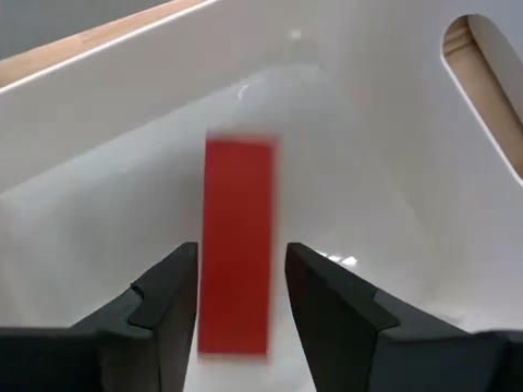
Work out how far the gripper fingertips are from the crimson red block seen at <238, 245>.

0.8 cm

